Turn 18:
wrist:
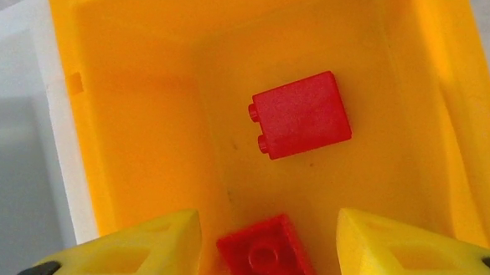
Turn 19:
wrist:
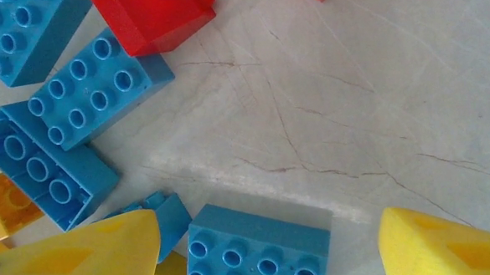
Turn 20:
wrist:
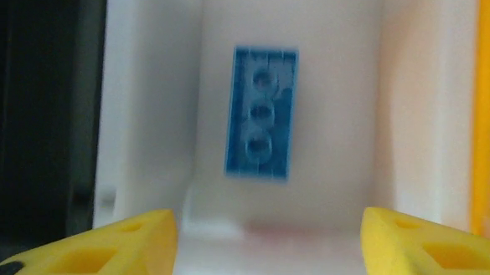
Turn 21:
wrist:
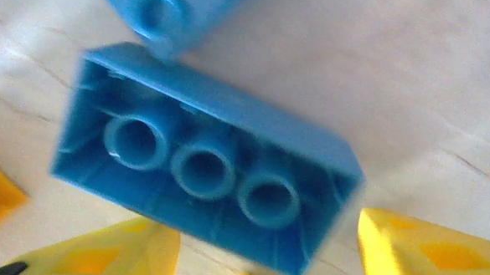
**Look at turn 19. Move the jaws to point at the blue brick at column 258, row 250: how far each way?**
Left by 0.3 cm, then down by 4.7 cm

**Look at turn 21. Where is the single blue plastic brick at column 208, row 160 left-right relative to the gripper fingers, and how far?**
Left by 1.5 cm

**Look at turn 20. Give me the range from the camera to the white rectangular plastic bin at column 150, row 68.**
Approximately 12.5 cm

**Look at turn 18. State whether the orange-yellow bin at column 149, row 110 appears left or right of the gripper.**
Left

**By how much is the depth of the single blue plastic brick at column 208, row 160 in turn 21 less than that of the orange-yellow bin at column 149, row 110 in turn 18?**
4.9 cm

